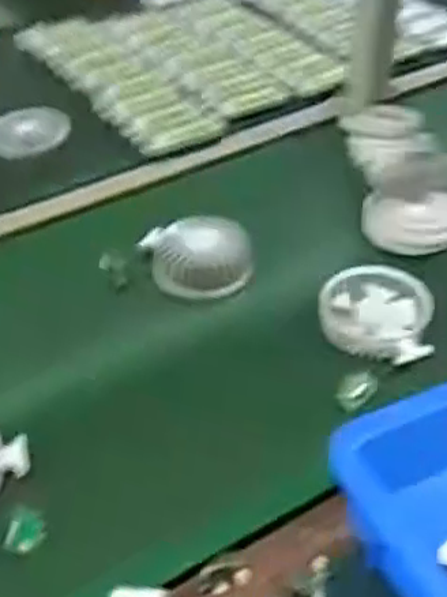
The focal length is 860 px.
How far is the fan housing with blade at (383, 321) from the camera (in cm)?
71.2
